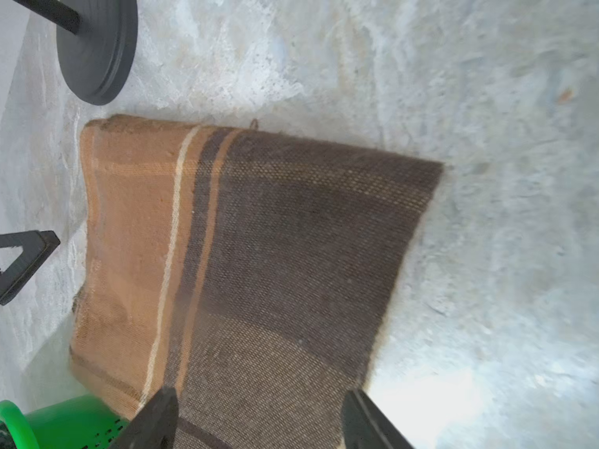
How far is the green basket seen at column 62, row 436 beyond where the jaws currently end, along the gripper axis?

That'd be 0.075 m.

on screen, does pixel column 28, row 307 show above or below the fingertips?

Pixel column 28, row 307 appears above the fingertips in the image.

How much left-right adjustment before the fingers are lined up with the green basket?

For the green basket: 0.181 m left.

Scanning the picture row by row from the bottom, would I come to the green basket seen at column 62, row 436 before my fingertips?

Yes.

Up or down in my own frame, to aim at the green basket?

In the picture, down.

